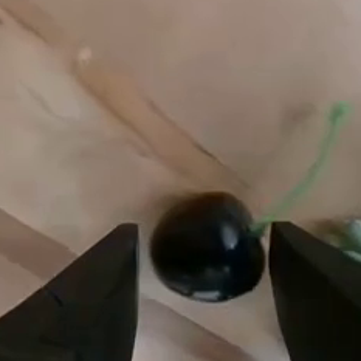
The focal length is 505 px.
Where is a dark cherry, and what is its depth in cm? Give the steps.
Pixel: (203, 246)
Edge pixels: (152, 264), (259, 233)
Size in pixels = √((259 − 152)² + (264 − 233)²) = 111 px
Actual size ≈ 2.6 cm
Distance from the camera = focal length × actual size / size in pixels = 505 × 2.6 / 111 = 11.8 cm
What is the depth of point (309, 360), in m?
0.084
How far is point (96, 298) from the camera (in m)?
0.071
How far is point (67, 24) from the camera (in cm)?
9.5
